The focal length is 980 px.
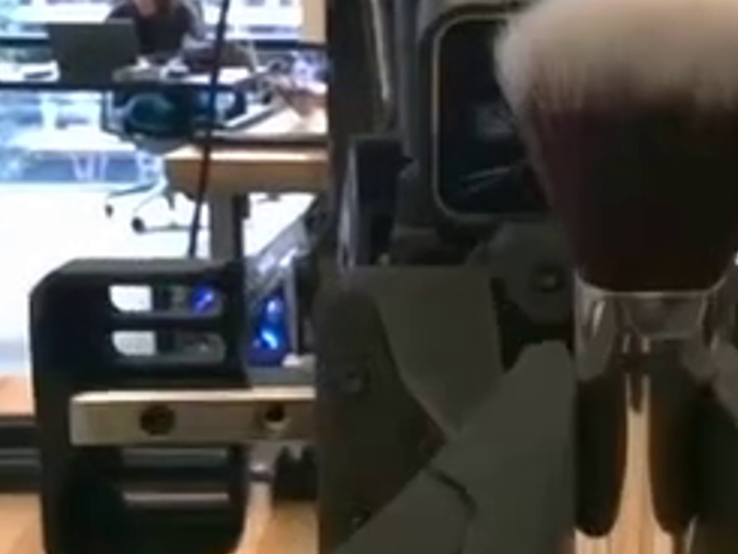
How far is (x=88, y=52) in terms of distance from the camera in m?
3.783

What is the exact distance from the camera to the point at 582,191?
0.084m

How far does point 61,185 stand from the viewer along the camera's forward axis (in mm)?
4350

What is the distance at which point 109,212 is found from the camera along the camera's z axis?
14.280 feet

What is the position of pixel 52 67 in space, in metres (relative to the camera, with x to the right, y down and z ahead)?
(-1.149, -0.786, 3.860)

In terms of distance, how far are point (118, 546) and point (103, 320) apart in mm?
44

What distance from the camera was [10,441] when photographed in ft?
2.260

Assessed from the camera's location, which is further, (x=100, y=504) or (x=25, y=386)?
(x=25, y=386)

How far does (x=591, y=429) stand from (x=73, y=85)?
3.890 m

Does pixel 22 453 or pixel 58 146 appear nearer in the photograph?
pixel 22 453

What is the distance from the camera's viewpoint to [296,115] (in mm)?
2190

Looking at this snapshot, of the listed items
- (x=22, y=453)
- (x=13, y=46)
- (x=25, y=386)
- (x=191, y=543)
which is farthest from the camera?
(x=13, y=46)

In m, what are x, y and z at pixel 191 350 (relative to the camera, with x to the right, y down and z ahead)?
(-0.033, 0.014, 0.199)

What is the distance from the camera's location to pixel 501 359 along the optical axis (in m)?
0.166

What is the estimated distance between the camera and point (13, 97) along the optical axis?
13.957 ft

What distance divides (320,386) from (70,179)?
14.271ft

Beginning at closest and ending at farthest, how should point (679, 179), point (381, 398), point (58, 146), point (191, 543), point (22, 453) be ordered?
point (679, 179) → point (381, 398) → point (191, 543) → point (22, 453) → point (58, 146)

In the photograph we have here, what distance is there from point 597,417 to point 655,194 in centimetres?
2.4

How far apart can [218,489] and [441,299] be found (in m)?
0.057

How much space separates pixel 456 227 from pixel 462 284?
28mm

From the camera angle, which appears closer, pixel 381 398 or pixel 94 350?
pixel 381 398

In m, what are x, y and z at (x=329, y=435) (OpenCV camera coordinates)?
(-0.006, 0.027, 0.174)

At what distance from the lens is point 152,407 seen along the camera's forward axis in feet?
0.630
